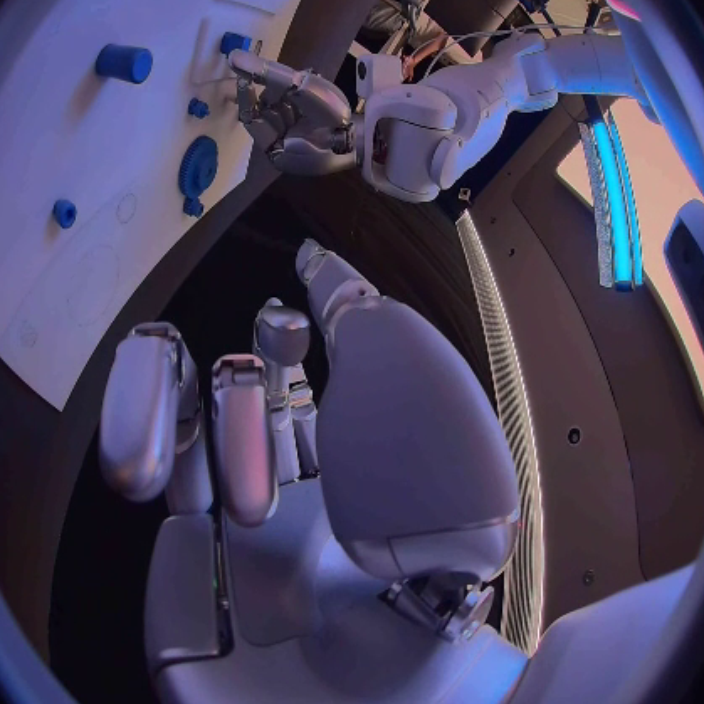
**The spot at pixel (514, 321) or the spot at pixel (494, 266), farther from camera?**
spot at pixel (494, 266)

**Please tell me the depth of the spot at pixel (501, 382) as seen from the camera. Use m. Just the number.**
1.40

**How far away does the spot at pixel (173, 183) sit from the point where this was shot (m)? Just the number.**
0.17

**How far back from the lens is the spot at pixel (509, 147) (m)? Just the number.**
1.94

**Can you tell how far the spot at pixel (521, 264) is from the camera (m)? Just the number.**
1.60

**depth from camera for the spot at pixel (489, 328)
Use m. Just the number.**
1.65

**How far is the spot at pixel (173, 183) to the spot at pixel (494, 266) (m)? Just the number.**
2.35

